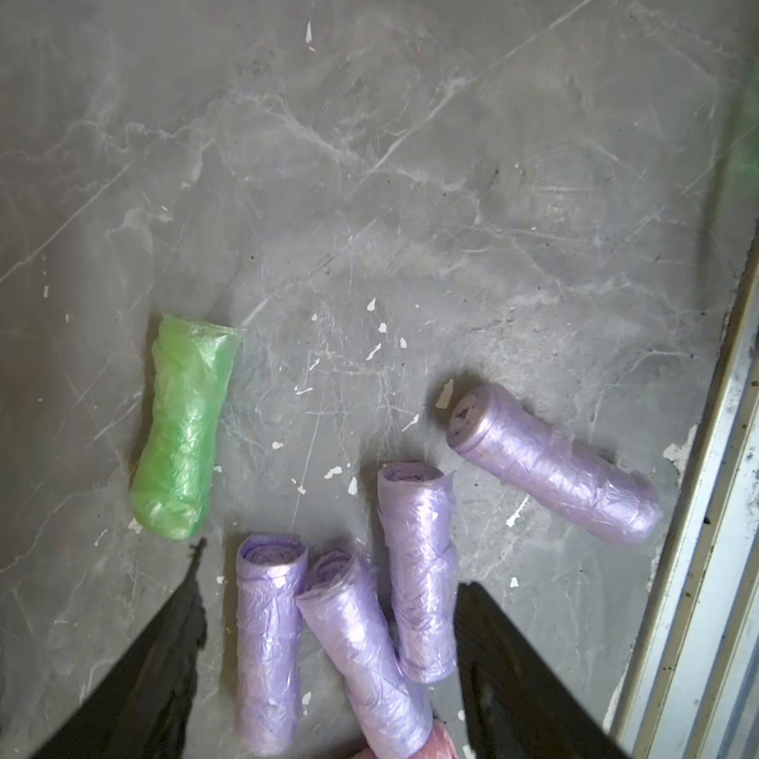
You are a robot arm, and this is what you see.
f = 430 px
Prompt: Hit the lilac roll at x=602, y=496 sideways toward the nearest side edge of the frame. Which way is that, left or right? Format: JSON
Response: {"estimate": "right"}

Prompt: If this photo were mirrored by mistake, on which side of the lilac roll at x=602, y=496 would the green roll at x=193, y=347 appear, left or right? Format: JSON
Response: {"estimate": "right"}

Prompt: The green roll at x=193, y=347 should sit in the middle of the final image. Trimming is not allowed, only adding canvas: which side, left or right? Format: JSON
Response: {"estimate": "left"}

